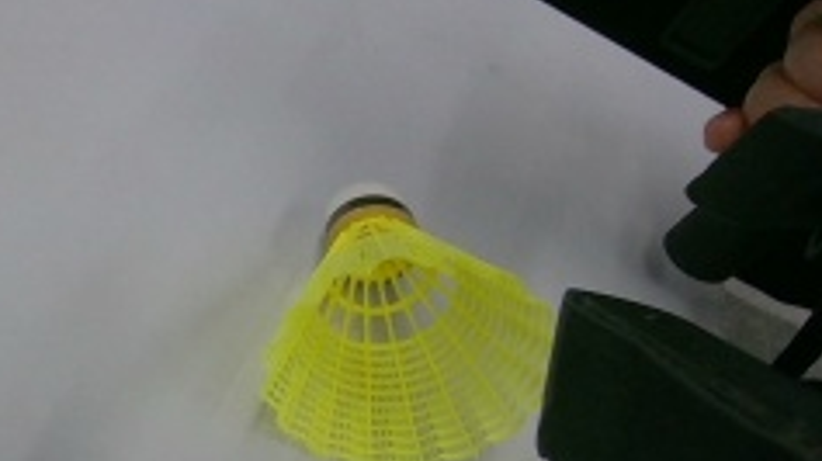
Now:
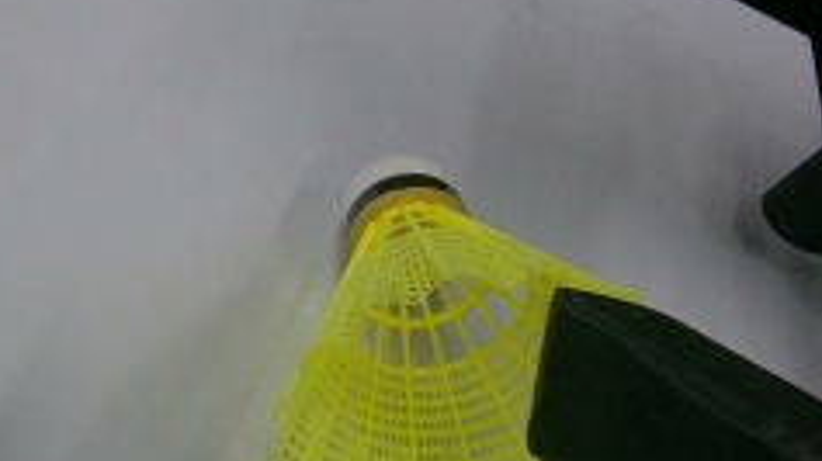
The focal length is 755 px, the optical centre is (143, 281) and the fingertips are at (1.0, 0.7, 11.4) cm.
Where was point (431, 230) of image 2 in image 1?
[384, 233]
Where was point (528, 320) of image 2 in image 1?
[462, 313]
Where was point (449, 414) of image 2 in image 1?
[396, 379]
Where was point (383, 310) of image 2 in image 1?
[349, 299]
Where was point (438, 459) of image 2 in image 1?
[386, 411]
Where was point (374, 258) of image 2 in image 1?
[343, 259]
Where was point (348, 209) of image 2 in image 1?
[327, 220]
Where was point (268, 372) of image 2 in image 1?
[259, 341]
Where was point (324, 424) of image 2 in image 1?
[300, 378]
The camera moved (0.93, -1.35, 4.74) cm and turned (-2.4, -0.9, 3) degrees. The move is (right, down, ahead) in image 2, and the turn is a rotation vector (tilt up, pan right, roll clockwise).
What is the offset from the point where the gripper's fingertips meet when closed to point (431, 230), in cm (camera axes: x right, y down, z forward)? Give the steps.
Match in image 1: (384, 233)
Lens distortion: small
With the camera's turn undone = (384, 233) rotated by (2.4, 0.9, -3) degrees = (394, 188)
Shift in y = 188 - 230 = -42 px
Pixels from centre = 188 - 281 = -93 px
Depth = (focal length × move down - pixels from centre × move ahead) / shift = (755 × (-1.35) - (-93) × 4.74) / (-42) = (-1019.25 - (-440.82)) / (-42) = -578.43 / (-42) = 13.8 cm
Right of the camera = (x - centre x) × depth / focal length = (431 - 143) × 13.8 / 755 = 5.3 cm
Down from the camera = (y - centre y) × depth / focal length = (230 - 281) × 13.8 / 755 = -0.9 cm
From the fingertips = (right, down, depth) - fingertips = (5.3, -0.9, 13.8) - (1.0, 0.7, 11.4) = (4.3, -1.6, 2.4) cm
Would the fingertips close on that exact spot? no
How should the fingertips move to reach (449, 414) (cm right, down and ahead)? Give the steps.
Match in image 1: (396, 379)
Lens distortion: small
With the camera's turn undone = (396, 379) rotated by (2.4, 0.9, -3) degrees = (412, 334)
Shift in y = 334 - 414 = -80 px
Pixels from centre = 334 - 281 = 53 px
Depth = (focal length × move down - pixels from centre × move ahead) / shift = (755 × (-1.35) - 53 × 4.74) / (-80) = (-1019.25 - 251.22) / (-80) = -1270.47 / (-80) = 15.9 cm
Right of the camera = (x - centre x) × depth / focal length = (449 - 143) × 15.9 / 755 = 6.4 cm
Down from the camera = (y - centre y) × depth / focal length = (414 - 281) × 15.9 / 755 = 2.8 cm
From the fingertips = (right, down, depth) - fingertips = (6.4, 2.8, 15.9) - (1.0, 0.7, 11.4) = (5.4, 2.1, 4.5) cm
Would the fingertips close on that exact spot? no
